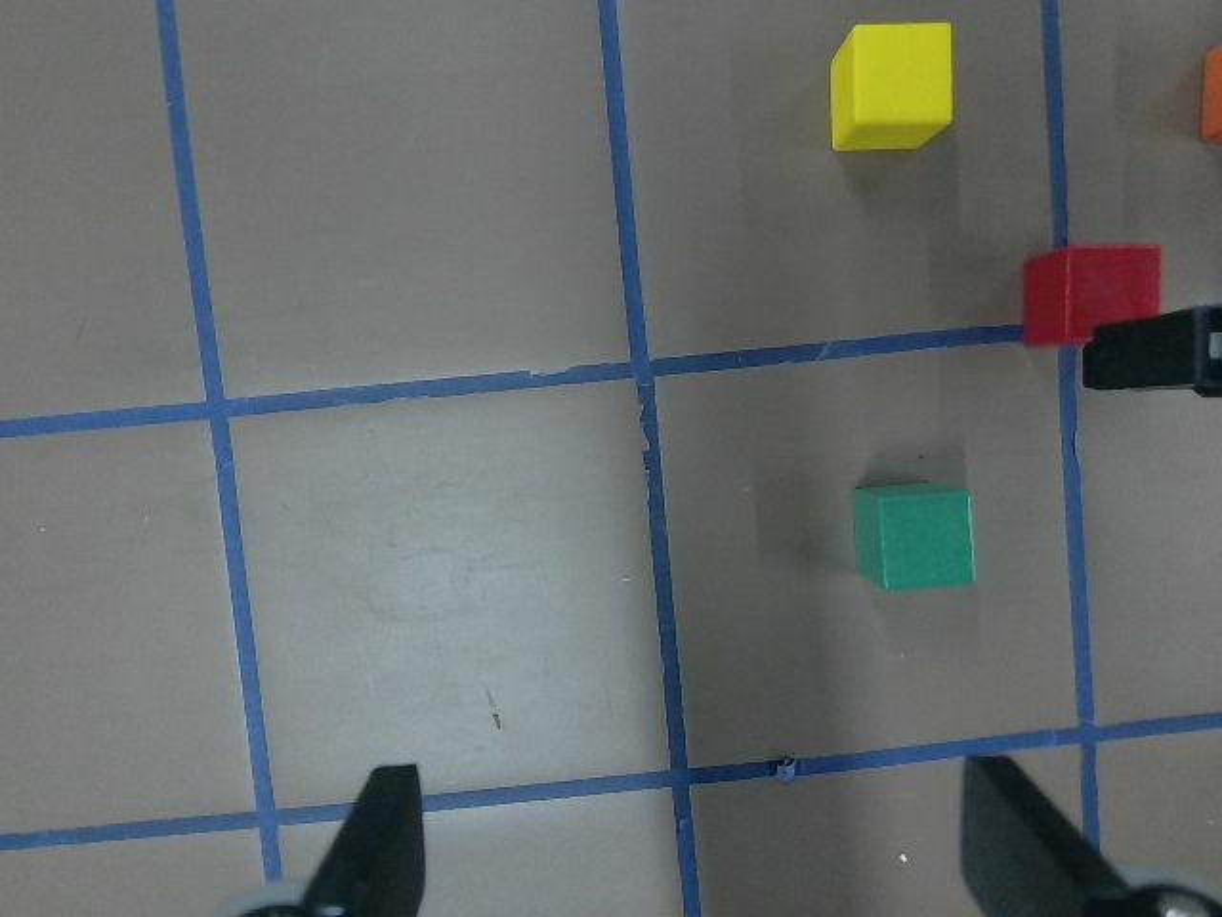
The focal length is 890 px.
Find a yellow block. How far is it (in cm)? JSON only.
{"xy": [892, 71], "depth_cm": 43.7}
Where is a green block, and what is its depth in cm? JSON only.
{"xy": [913, 526], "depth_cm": 45.5}
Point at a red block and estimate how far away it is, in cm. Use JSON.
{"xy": [1079, 287], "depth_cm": 44.8}
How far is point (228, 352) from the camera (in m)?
0.490
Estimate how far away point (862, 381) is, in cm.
49.9
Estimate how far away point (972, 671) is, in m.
0.512
